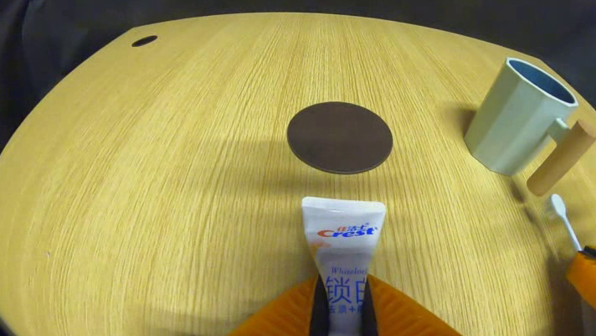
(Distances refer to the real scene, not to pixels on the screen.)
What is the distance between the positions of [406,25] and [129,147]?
54.9 cm

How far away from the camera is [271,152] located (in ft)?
0.785

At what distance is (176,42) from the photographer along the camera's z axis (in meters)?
0.410

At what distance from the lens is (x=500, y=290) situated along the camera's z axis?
5.68 inches

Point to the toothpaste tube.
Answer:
[342,253]

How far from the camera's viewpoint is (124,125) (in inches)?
10.75

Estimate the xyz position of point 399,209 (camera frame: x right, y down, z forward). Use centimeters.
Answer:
(7.9, 3.8, 19.7)

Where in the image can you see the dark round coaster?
(340, 137)

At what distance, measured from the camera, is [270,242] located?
0.601 ft

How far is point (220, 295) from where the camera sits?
6.20 inches

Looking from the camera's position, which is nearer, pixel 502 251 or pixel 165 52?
pixel 502 251

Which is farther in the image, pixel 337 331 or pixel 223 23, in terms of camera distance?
pixel 223 23

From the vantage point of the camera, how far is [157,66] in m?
0.360

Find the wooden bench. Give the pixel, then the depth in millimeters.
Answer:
(141,194), 213 millimeters

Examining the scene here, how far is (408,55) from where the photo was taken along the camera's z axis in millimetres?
376

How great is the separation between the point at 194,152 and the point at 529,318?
0.345 meters

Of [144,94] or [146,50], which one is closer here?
[144,94]

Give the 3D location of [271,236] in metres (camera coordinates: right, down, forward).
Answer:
(-0.020, 0.055, 0.186)

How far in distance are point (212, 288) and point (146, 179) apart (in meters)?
0.131

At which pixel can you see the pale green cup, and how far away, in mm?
[518,115], 162 mm

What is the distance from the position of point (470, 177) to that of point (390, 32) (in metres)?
0.375
